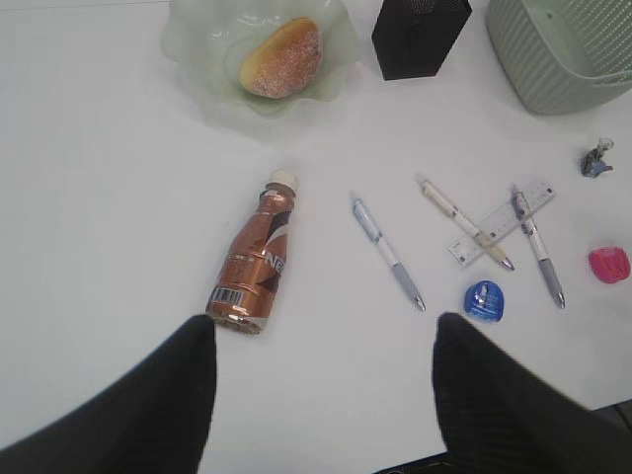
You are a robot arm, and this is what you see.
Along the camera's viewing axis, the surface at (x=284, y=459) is 0.440 metres out.
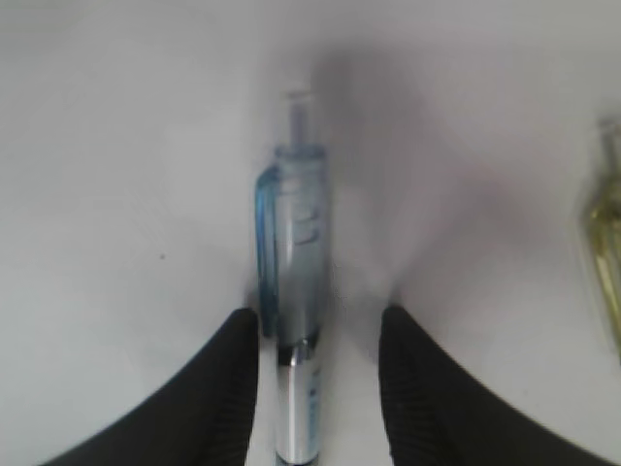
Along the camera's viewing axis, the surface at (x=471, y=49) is 0.093 metres out.
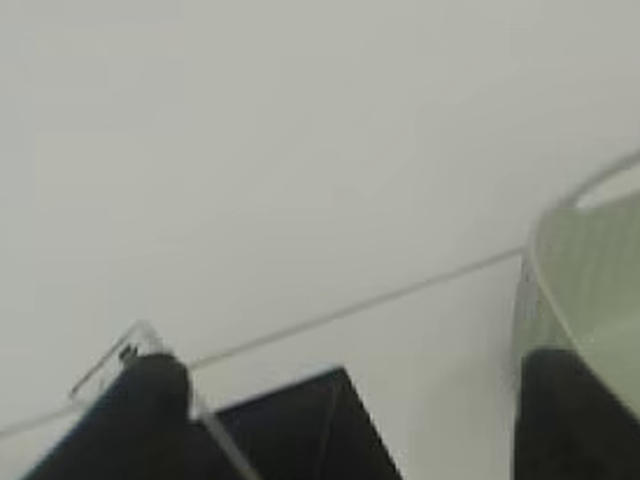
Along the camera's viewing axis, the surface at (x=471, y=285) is 0.513 metres out.
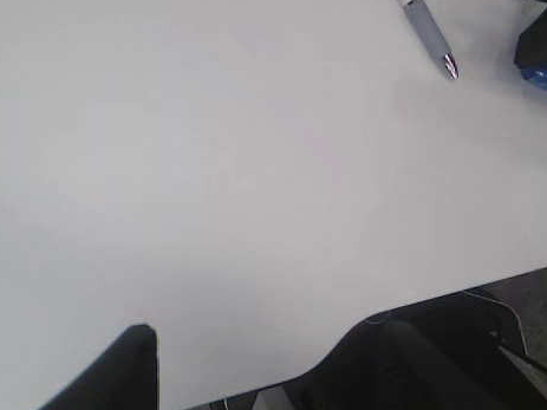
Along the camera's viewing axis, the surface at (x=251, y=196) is 0.353 metres out.
